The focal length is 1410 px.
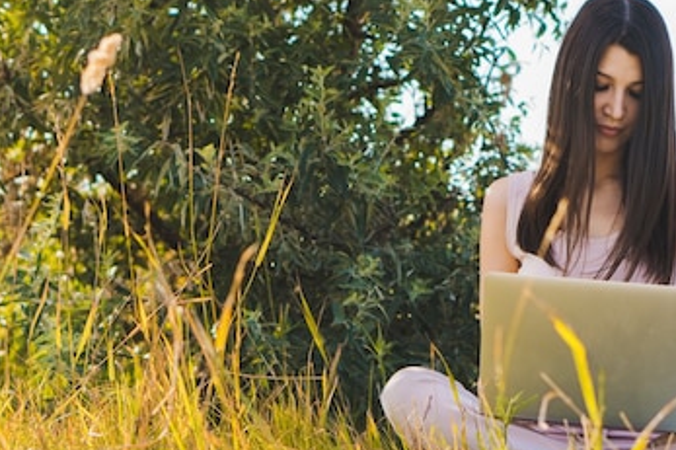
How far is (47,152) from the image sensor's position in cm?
450

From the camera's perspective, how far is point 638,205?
339 centimetres

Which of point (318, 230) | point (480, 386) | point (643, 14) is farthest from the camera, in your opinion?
point (318, 230)

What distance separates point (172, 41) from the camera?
3964 millimetres

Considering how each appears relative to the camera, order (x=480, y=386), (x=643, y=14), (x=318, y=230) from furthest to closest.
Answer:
1. (x=318, y=230)
2. (x=643, y=14)
3. (x=480, y=386)

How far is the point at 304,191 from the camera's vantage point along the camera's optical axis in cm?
389

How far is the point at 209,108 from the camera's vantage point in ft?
13.2

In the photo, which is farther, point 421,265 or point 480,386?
point 421,265

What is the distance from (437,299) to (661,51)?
47.2 inches

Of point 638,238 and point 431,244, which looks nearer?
point 638,238

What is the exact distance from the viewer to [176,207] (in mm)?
4105

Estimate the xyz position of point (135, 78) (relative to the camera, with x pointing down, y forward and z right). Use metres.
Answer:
(-0.42, 4.10, -0.58)

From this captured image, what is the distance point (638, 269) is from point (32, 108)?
1891 mm

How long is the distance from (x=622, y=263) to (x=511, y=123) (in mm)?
934

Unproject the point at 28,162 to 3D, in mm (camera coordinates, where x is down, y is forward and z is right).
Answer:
(-196, 4464, -970)

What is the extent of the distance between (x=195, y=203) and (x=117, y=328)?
50 centimetres

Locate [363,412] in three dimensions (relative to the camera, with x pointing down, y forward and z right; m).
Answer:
(0.55, 4.12, 0.07)

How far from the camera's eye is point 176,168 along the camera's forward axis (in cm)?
389

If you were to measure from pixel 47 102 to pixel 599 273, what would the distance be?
1.73m

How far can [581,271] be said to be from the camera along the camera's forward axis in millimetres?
3490

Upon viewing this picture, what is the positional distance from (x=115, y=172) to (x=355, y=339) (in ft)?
3.00

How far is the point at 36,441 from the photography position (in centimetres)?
308

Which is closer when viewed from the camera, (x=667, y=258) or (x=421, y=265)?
(x=667, y=258)
